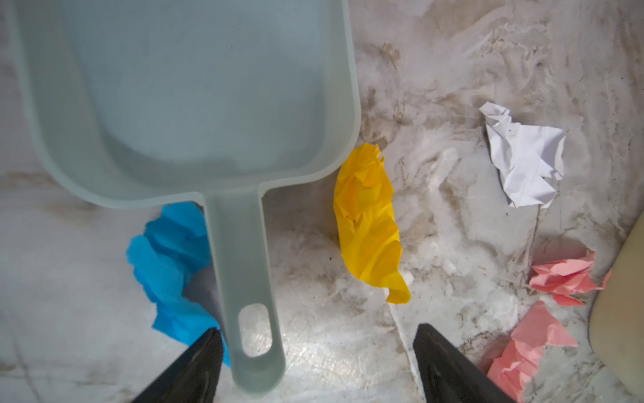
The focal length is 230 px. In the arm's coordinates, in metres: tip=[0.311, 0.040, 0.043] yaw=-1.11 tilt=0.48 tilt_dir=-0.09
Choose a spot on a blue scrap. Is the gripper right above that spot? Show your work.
Blue scrap: at (167, 265)
Where the gripper would land: (298, 305)
Offset right in the picture ≈ -0.060 m
Offset up in the picture ≈ 0.030 m
Picture right, in the arm's axes = (cos(yaw), sin(yaw)) = (cos(-1.11), sin(-1.11)) = (0.445, -0.896)
Picture up, in the arm's axes = (-sin(yaw), cos(yaw)) = (0.896, 0.445)
Move = offset right × picture right + offset up × picture up = -0.060 × (0.445, -0.896) + 0.030 × (0.896, 0.445) = (0.000, 0.067) m
Goal = tip + move = (0.311, 0.040) + (0.000, 0.067) = (0.311, 0.107) m
Distance to move = √(0.000² + 0.067²) = 0.067 m
Lined up (within 0.02 m)? 0.067 ≥ 0.02, so no
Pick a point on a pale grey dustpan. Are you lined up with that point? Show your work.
Pale grey dustpan: at (195, 104)
Where the gripper would land: (298, 305)
Offset right in the picture ≈ -0.049 m
Offset up in the picture ≈ 0.098 m
Picture right, in the arm's axes = (cos(yaw), sin(yaw)) = (cos(-1.11), sin(-1.11)) = (0.445, -0.896)
Picture up, in the arm's axes = (-sin(yaw), cos(yaw)) = (0.896, 0.445)
Move = offset right × picture right + offset up × picture up = -0.049 × (0.445, -0.896) + 0.098 × (0.896, 0.445) = (0.066, 0.088) m
Goal = tip + move = (0.311, 0.040) + (0.066, 0.088) = (0.377, 0.128) m
Distance to move = √(0.066² + 0.088²) = 0.110 m
Lined up (within 0.02 m)? 0.110 ≥ 0.02, so no
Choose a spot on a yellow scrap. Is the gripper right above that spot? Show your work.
Yellow scrap: at (369, 223)
Where the gripper would land: (298, 305)
Offset right in the picture ≈ 0.040 m
Offset up in the picture ≈ 0.043 m
Picture right, in the arm's axes = (cos(yaw), sin(yaw)) = (cos(-1.11), sin(-1.11)) = (0.445, -0.896)
Picture up, in the arm's axes = (-sin(yaw), cos(yaw)) = (0.896, 0.445)
Move = offset right × picture right + offset up × picture up = 0.040 × (0.445, -0.896) + 0.043 × (0.896, 0.445) = (0.056, -0.017) m
Goal = tip + move = (0.311, 0.040) + (0.056, -0.017) = (0.367, 0.023) m
Distance to move = √(0.056² + (-0.017)²) = 0.059 m
Lined up (within 0.02 m)? 0.059 ≥ 0.02, so no
